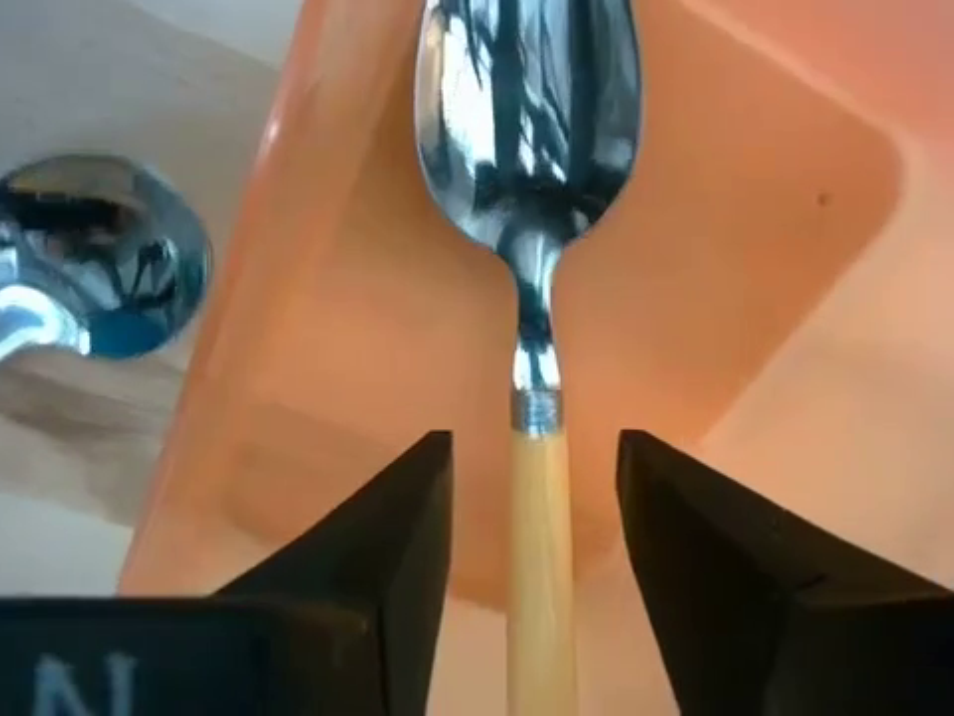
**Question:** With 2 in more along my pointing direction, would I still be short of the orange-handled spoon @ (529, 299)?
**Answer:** No.

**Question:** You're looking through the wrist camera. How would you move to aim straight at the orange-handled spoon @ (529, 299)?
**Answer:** Left 0.1 in and up 0.9 in.

